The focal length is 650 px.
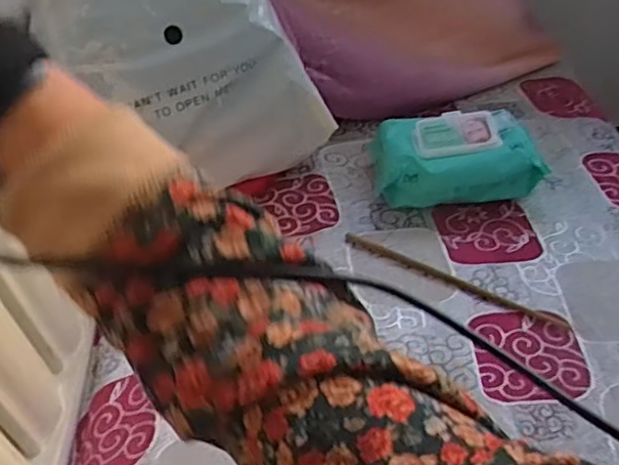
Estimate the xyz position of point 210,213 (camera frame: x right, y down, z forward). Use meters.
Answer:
(-0.042, -0.008, 0.275)

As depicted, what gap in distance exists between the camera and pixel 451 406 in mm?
254

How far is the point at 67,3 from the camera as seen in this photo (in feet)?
2.085

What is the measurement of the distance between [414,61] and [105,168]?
0.718 metres

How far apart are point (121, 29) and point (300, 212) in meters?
0.275

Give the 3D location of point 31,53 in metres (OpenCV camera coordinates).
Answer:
(-0.116, -0.075, 0.273)

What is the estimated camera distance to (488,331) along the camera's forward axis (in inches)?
25.18

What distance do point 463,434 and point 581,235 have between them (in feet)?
1.842

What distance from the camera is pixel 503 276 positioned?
0.682 metres

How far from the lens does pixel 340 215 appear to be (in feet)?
2.493

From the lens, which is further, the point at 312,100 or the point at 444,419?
the point at 312,100

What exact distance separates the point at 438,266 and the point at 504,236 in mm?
89

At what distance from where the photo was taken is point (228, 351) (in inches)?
10.00

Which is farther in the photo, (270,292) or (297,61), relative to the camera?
(297,61)

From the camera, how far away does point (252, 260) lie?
277mm

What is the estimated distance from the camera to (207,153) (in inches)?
27.73

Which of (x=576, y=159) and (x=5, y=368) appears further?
(x=576, y=159)

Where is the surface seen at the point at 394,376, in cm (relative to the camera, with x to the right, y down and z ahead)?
(3.2, 5.4, 24.5)

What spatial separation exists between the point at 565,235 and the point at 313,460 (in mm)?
574

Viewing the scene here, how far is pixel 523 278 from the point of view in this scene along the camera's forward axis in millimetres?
682

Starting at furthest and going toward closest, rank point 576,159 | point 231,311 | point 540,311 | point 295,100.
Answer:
1. point 576,159
2. point 295,100
3. point 540,311
4. point 231,311

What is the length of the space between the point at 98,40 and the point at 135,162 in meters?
0.428

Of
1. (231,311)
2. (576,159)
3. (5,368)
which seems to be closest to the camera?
(231,311)
